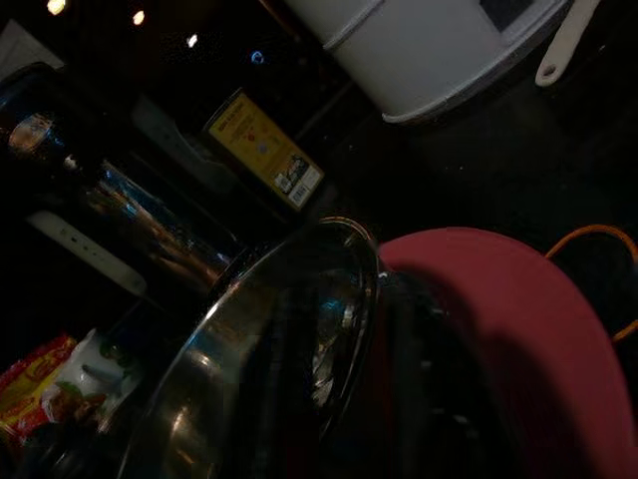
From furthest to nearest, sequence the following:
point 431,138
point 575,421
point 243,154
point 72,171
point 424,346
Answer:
1. point 243,154
2. point 431,138
3. point 72,171
4. point 575,421
5. point 424,346

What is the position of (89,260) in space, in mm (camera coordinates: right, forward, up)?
(-217, 370, -22)

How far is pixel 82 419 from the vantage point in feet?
1.573

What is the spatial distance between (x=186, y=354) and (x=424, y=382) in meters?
0.167

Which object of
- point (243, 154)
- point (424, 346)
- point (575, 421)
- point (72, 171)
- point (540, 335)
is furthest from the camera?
point (243, 154)

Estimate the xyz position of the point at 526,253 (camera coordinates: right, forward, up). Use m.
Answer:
(0.084, 0.165, -0.007)

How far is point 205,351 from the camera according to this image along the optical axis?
0.205m

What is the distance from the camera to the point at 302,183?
1.650 feet

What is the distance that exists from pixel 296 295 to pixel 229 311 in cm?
13.2

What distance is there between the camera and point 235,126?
46.4 centimetres

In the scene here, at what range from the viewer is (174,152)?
0.381 m

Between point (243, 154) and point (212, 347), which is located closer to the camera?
point (212, 347)

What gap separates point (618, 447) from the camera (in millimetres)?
109

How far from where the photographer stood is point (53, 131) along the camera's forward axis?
0.929 feet

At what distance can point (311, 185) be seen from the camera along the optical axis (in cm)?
50.9

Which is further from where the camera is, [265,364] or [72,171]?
[72,171]

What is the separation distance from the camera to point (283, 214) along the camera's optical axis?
46.1 cm

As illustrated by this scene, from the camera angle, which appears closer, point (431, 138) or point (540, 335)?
point (540, 335)

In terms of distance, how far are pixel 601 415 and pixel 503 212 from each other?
13.5 centimetres

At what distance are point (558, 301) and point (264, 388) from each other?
119 millimetres

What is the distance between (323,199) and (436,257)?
297mm

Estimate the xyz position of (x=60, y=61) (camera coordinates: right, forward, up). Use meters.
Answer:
(-0.338, 0.512, 0.227)

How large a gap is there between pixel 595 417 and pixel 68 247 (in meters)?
0.402
